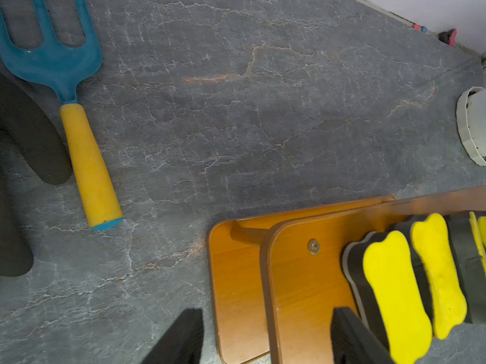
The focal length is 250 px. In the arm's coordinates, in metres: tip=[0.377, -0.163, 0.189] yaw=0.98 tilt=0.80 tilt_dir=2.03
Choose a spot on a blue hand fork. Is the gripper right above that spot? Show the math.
Blue hand fork: pixel (76, 116)
Spot straight below the gripper: (184, 268)
Error right in the picture: about -0.099 m
Error up in the picture: about 0.122 m
Picture right, in the arm's axes = (cos(yaw), sin(yaw)) = (cos(0.98), sin(0.98)) = (0.557, 0.830)
Picture up, in the arm's axes = (-sin(yaw), cos(yaw)) = (-0.830, 0.557)
Move = error right * picture right + error up * picture up = -0.099 * (0.557, 0.830) + 0.122 * (-0.830, 0.557) = (-0.156, -0.014) m
Target = tip + move = (0.377, -0.163) + (-0.156, -0.014) = (0.221, -0.177) m
Distance to move = sqrt((-0.156)^2 + (-0.014)^2) = 0.157 m
Lined up (within 0.02 m)? 0.157 >= 0.02, so no
